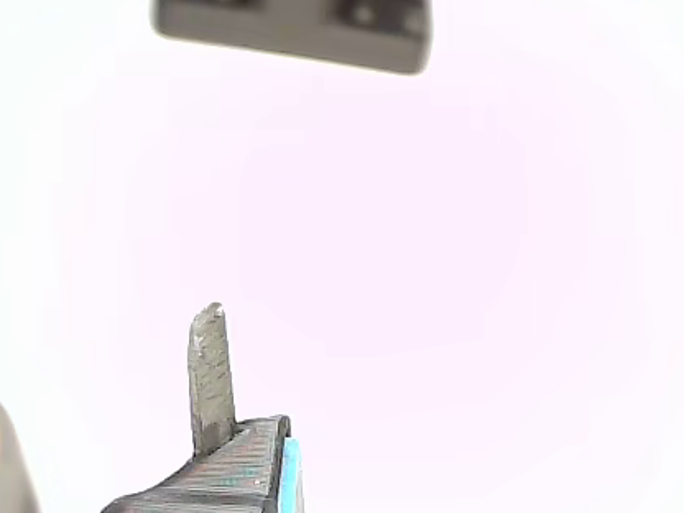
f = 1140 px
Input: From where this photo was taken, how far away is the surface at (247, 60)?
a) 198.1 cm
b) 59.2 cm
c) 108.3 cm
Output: b
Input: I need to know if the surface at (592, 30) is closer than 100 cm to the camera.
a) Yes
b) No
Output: a
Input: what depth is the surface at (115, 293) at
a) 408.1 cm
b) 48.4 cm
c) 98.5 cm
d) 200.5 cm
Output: b
